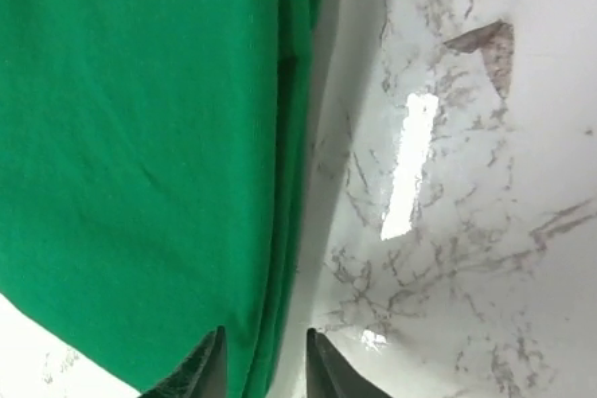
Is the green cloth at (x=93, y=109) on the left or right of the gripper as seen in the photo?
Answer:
left
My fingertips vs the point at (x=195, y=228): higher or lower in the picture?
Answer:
lower
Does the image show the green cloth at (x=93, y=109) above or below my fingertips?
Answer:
above
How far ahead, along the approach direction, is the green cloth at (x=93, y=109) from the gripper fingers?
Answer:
approx. 6.4 centimetres
